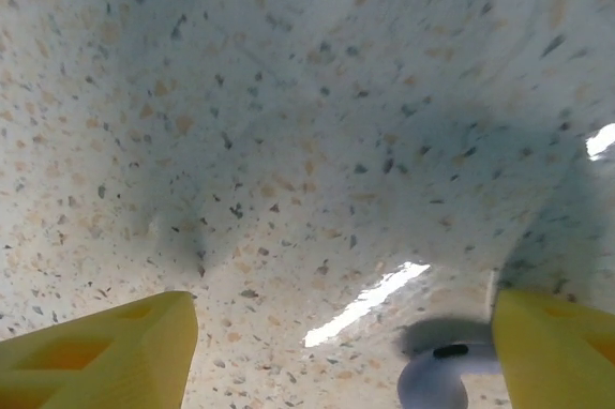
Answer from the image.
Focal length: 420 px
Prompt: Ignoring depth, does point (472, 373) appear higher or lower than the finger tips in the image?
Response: Lower

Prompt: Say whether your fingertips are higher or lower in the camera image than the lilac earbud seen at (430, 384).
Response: Higher

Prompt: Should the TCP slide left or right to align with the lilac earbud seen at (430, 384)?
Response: Right!

